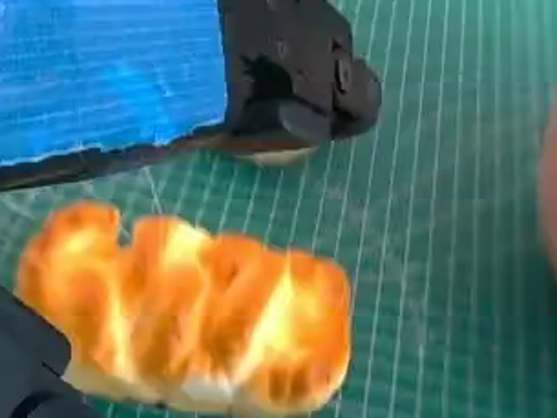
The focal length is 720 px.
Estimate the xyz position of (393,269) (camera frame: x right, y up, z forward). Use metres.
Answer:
(0.045, -0.024, 0.287)

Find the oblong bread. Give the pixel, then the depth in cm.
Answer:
(183, 309), 20.3 cm

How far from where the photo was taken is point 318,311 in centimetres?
21.1

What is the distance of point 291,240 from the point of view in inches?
11.33

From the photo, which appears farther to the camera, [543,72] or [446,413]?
[543,72]

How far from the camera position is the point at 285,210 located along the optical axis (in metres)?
0.297

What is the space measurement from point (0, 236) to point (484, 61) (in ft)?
0.821

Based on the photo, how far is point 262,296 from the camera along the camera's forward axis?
20.5 cm

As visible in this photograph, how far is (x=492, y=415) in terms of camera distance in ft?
0.835

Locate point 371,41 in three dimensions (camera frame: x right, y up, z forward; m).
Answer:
(0.046, 0.084, 0.370)

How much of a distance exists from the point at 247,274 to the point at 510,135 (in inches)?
7.29

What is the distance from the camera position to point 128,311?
203mm

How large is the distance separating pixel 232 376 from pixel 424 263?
0.393 ft

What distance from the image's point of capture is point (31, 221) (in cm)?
27.3

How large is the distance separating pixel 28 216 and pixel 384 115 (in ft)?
0.546

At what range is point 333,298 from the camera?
0.710ft
